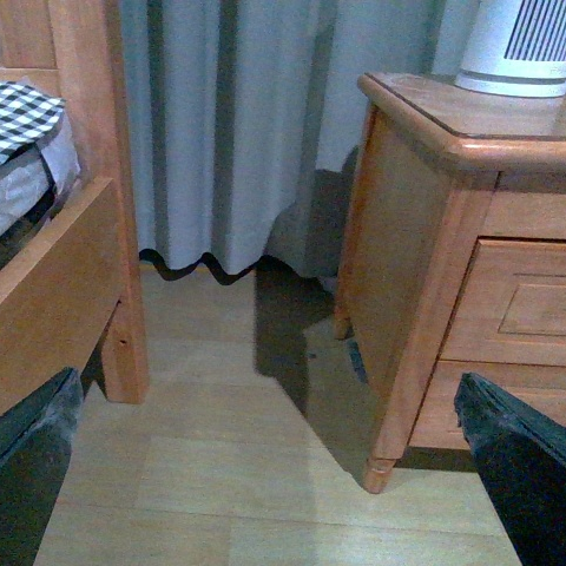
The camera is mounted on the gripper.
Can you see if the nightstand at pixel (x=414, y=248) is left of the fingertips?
No.
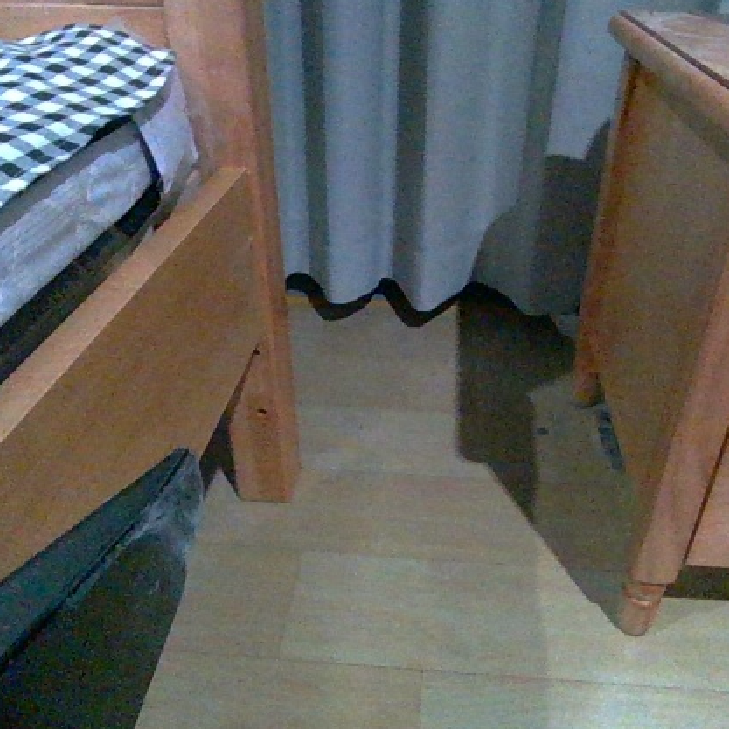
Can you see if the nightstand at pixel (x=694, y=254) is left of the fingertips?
No.
